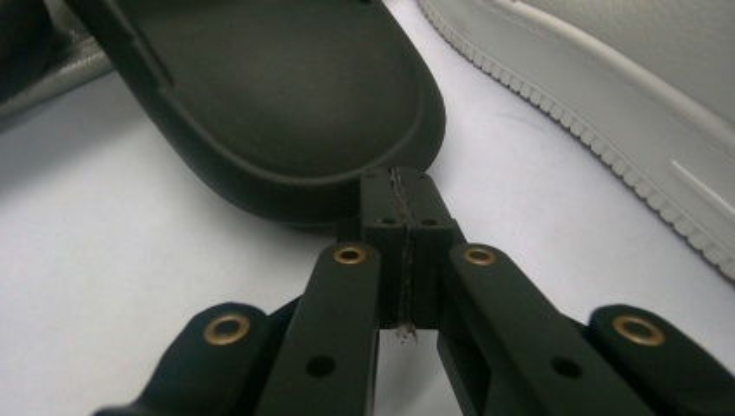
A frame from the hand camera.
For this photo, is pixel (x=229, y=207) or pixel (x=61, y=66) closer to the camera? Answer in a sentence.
The closer one is pixel (x=229, y=207).
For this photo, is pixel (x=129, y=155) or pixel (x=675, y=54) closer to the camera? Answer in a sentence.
The closer one is pixel (x=675, y=54).
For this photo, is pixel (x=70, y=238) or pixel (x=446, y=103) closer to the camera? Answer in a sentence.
The closer one is pixel (x=70, y=238).
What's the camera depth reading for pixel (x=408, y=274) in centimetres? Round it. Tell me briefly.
Maybe 8 cm.
